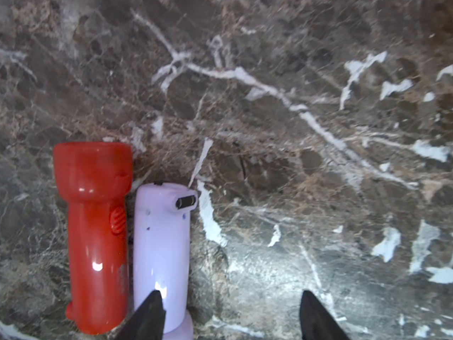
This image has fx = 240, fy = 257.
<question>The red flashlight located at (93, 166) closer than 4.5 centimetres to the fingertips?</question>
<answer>no</answer>
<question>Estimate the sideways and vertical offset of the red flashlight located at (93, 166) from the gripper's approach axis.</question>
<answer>left: 8.3 centimetres, up: 2.4 centimetres</answer>
